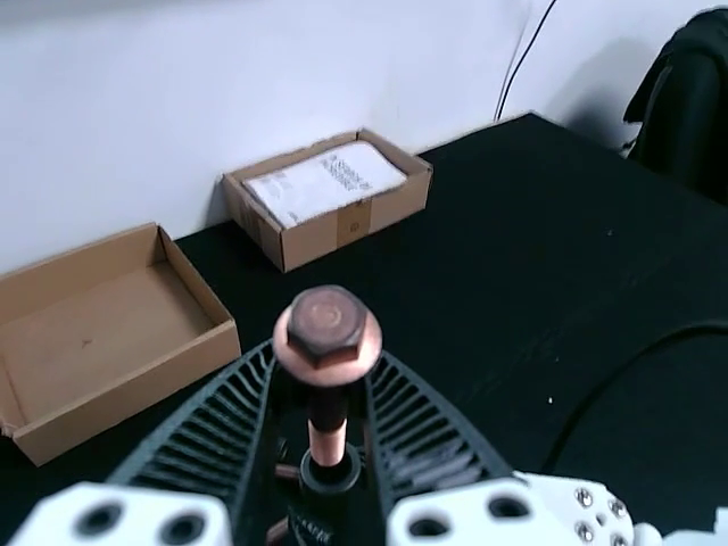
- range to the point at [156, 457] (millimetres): 87
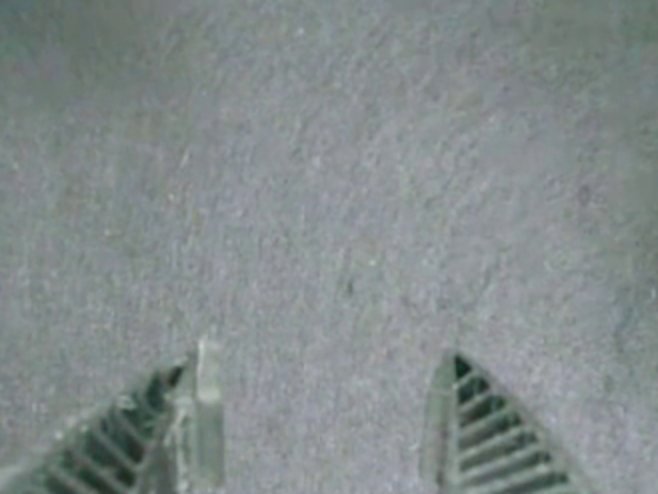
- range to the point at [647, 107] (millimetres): 196
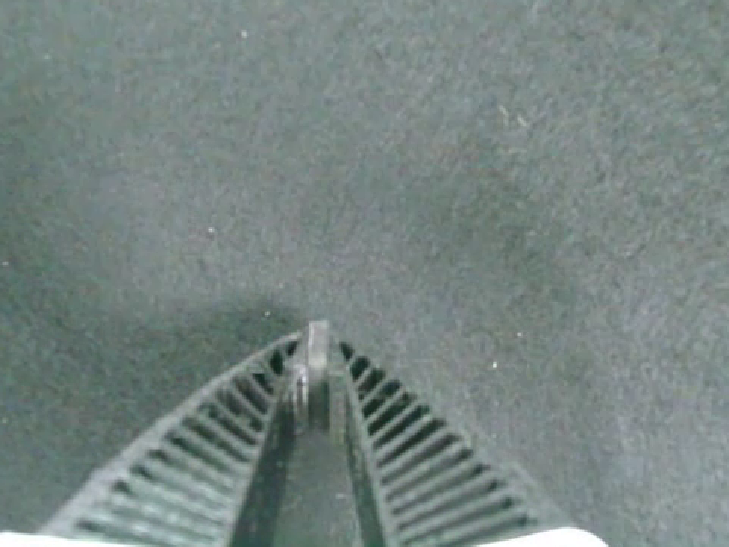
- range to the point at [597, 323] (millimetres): 145
